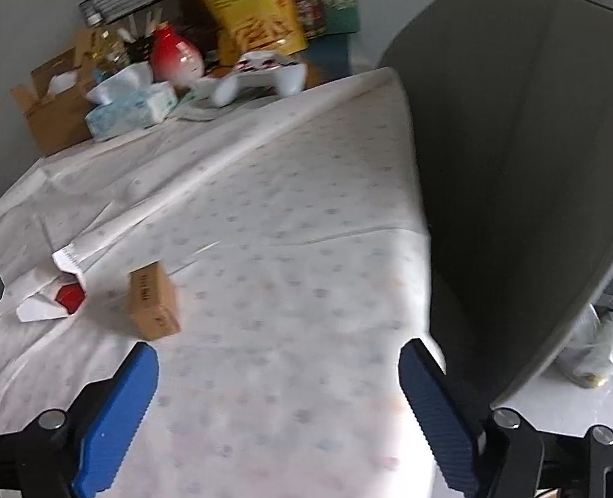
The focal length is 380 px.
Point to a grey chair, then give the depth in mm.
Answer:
(539, 166), 342 mm

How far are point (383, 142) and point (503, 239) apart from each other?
0.645 ft

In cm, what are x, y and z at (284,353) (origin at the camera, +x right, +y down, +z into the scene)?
(-1.3, 6.3, 22.0)

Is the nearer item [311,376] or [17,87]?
[311,376]

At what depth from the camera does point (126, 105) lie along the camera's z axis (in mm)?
517

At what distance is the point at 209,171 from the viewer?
381 millimetres

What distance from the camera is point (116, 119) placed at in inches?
20.74

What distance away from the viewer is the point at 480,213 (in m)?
0.473

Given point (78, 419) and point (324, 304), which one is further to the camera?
point (324, 304)

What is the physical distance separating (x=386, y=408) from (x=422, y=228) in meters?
0.161

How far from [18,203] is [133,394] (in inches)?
22.73

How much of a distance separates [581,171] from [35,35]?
1.423 metres

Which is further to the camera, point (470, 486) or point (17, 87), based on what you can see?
point (17, 87)

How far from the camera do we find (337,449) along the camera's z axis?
0.564 feet

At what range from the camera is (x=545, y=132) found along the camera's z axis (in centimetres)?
33.1

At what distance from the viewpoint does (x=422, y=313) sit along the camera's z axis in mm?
234

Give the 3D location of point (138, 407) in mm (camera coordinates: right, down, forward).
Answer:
(-46, 44, 90)

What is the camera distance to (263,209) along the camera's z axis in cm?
32.8
